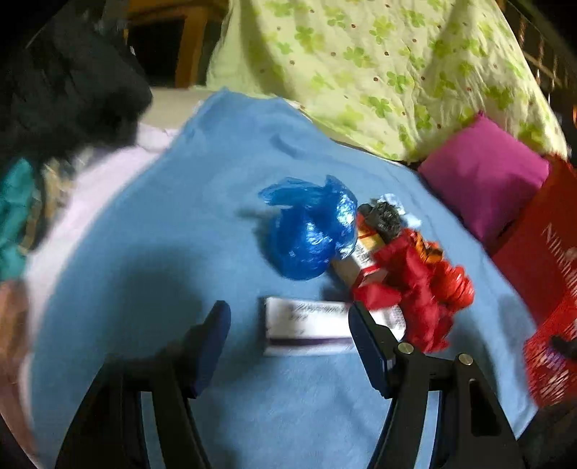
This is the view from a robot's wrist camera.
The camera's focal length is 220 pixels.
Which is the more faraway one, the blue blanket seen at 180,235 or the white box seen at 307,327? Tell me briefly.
Probably the blue blanket.
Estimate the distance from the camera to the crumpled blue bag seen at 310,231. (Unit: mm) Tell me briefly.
Close to 176 millimetres.
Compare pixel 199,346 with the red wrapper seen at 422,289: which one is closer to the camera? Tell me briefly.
Pixel 199,346.
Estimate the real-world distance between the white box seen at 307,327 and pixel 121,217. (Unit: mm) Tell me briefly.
Looks like 242 millimetres.
